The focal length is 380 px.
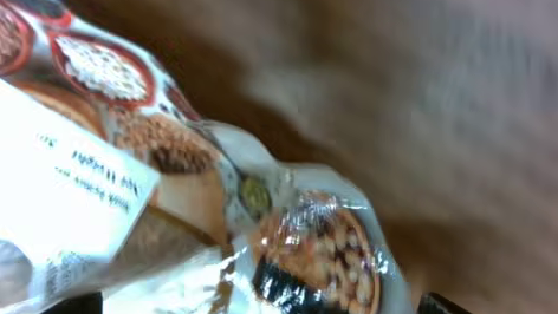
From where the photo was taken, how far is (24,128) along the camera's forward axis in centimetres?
8.8

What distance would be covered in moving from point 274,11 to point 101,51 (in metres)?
0.044

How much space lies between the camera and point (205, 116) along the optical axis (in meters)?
0.106

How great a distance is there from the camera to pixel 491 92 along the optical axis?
95 mm

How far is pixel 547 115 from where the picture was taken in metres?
0.094

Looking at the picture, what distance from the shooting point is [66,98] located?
0.088 metres

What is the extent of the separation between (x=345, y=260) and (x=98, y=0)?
0.094 metres

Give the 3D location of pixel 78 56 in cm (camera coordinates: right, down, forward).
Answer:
(-4.8, -2.4, 8.9)

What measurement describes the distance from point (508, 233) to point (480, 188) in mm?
14

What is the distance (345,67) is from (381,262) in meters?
0.048

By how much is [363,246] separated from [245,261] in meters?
0.028

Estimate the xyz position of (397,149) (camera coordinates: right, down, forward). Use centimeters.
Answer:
(3.0, -0.2, 10.0)

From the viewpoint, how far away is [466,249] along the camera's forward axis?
103mm

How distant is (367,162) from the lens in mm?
102

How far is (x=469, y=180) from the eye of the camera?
0.099 m

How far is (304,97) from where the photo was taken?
101 millimetres

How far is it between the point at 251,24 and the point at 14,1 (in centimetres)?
5.7

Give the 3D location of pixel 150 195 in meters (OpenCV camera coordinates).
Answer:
(-0.031, 0.009, 0.091)
